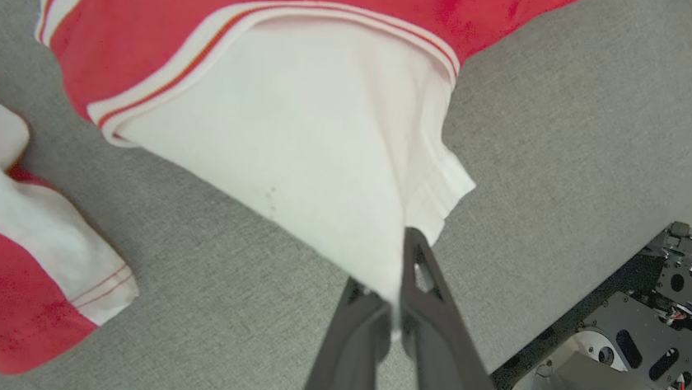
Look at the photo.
Q: quick q: the spot at (540, 241) farther from cam than the spot at (210, 237)? Return a boolean.
A: True
Q: Could you estimate how far the spot at (609, 79) is from the camera in cm? Leave out the unit.
A: 24.2
Q: In this picture, how far from the camera is the spot at (612, 198) in cm? Leave out the unit.
A: 25.8
Q: is the spot at (590, 338) nearer to camera compared to the spot at (232, 350)
Return a boolean.
A: False
Q: Calculate the distance from the spot at (81, 333) to the spot at (210, 237). Report lengths in cm. Leave out the unit.
A: 6.4
Q: Compute the depth of the spot at (81, 333) in camera coordinates. Report lengths in cm. Leave out the unit.
A: 17.1
Q: If I drew a straight line from the spot at (612, 198) to the spot at (540, 241), how long would it be in cm? Leave out the unit.
A: 6.4
